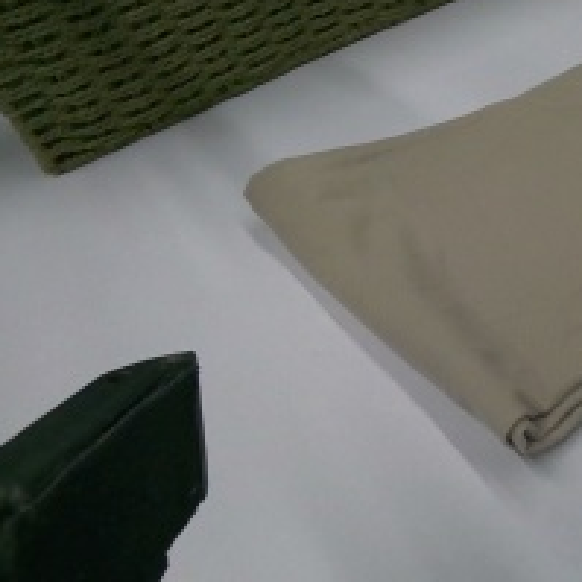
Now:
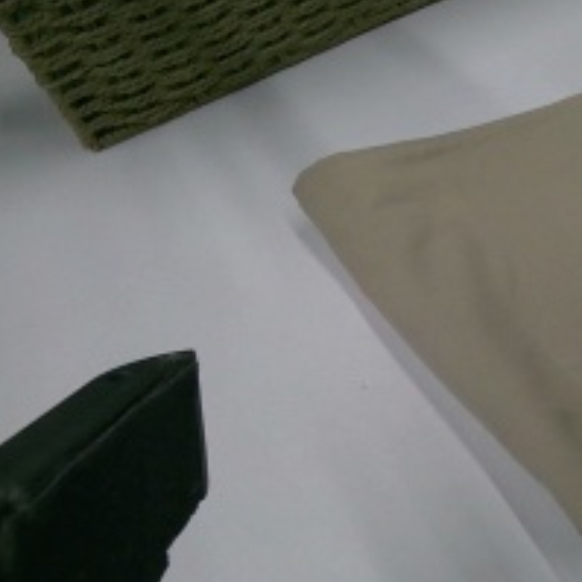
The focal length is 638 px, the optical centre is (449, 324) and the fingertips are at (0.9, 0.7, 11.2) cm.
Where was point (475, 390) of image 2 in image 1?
[411, 341]
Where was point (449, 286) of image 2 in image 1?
[385, 260]
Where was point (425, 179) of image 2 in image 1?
[362, 178]
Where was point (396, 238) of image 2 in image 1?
[338, 226]
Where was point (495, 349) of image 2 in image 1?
[427, 306]
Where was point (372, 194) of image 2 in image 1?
[316, 191]
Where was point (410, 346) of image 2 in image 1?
[354, 313]
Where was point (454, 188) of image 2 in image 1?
[388, 184]
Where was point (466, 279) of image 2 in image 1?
[401, 254]
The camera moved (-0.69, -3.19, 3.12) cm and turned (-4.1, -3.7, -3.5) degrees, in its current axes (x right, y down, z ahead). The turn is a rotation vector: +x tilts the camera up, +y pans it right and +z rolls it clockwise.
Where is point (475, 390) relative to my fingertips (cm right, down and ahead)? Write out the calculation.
In image 1: (411, 341)
Lens distortion: small
With the camera's turn undone = (411, 341) rotated by (4.1, 3.7, 3.5) degrees = (453, 294)
Disparity in y = 294 − 390 = -96 px
Pixels from centre = 294 − 324 = -30 px
Depth = (focal length × move down − pixels from centre × move ahead) / disparity = (638 × (-3.19) − (-30) × 3.12) / (-96) = (-2035.22 − (-93.6)) / (-96) = -1941.62 / (-96) = 20.2 cm
Right of the camera = (x − centre x) × depth / focal length = (475 − 449) × 20.2 / 638 = 0.8 cm
Down from the camera = (y − centre y) × depth / focal length = (390 − 324) × 20.2 / 638 = 2.1 cm
From the fingertips = (right, down, depth) − fingertips = (0.8, 2.1, 20.2) − (0.9, 0.7, 11.2) = (-0.1, 1.4, 9.0) cm
If I closed now, would that point be between the fingertips? no
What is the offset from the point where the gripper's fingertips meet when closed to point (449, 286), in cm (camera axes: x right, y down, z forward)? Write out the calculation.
In image 1: (385, 260)
Lens distortion: small
With the camera's turn undone = (385, 260) rotated by (4.1, 3.7, 3.5) degrees = (431, 211)
Disparity in y = 211 − 286 = -75 px
Pixels from centre = 211 − 324 = -113 px
Depth = (focal length × move down − pixels from centre × move ahead) / disparity = (638 × (-3.19) − (-113) × 3.12) / (-75) = (-2035.22 − (-352.56)) / (-75) = -1682.66 / (-75) = 22.4 cm
Right of the camera = (x − centre x) × depth / focal length = (449 − 449) × 22.4 / 638 = 0.0 cm
Down from the camera = (y − centre y) × depth / focal length = (286 − 324) × 22.4 / 638 = -1.3 cm
From the fingertips = (right, down, depth) − fingertips = (0.0, -1.3, 22.4) − (0.9, 0.7, 11.2) = (-0.9, -2.0, 11.2) cm
If I closed now, would that point be between the fingertips? no
